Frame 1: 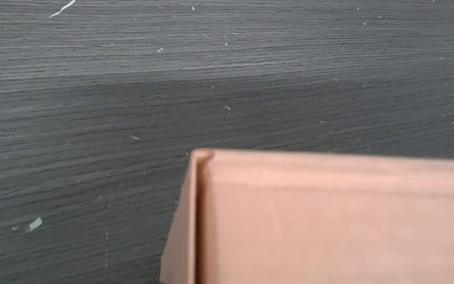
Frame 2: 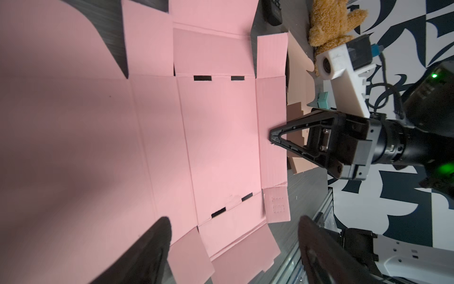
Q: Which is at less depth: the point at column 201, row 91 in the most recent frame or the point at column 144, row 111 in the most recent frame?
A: point at column 144, row 111 in the most recent frame
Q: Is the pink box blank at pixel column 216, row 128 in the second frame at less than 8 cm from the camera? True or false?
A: False.
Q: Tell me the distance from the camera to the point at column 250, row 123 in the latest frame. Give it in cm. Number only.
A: 20.5
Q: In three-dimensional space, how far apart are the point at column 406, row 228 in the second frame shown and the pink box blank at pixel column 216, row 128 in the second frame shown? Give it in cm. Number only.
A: 81.6
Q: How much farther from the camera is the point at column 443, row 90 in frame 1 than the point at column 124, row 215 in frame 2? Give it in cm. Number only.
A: 18.8
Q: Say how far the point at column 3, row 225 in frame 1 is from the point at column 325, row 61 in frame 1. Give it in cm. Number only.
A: 22.7
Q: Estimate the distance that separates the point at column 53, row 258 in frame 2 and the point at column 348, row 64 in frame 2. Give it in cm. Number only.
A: 29.0
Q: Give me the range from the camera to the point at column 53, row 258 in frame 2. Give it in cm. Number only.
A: 9.7
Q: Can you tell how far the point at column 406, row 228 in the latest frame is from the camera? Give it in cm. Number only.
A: 56.9
